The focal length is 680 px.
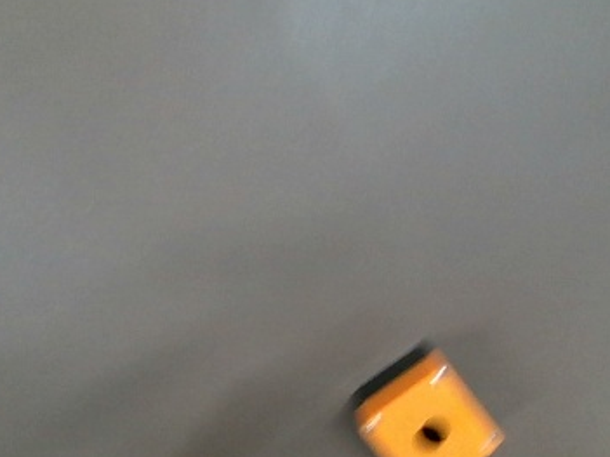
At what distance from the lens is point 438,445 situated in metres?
0.492

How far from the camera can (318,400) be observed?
0.545m

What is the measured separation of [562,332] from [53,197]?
0.416 m

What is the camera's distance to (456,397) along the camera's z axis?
1.596ft

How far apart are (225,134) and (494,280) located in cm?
23.9

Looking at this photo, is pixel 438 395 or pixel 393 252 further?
pixel 393 252

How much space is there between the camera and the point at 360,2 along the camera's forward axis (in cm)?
49.7

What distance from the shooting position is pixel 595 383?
0.548m

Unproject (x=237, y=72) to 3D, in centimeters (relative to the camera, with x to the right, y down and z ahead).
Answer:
(-5.0, -11.5, 50.3)

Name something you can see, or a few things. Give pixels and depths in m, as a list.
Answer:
- cube (428, 431): 0.503 m

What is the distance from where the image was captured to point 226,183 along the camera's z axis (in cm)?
51.6

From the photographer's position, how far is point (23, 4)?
0.491 metres

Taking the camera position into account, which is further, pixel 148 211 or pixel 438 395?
pixel 148 211

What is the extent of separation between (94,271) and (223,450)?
0.595 ft

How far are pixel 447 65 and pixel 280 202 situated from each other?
0.160 metres

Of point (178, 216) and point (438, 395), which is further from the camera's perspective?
point (178, 216)

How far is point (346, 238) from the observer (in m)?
0.525

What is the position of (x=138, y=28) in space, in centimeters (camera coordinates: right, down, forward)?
(-12.2, -14.6, 49.6)
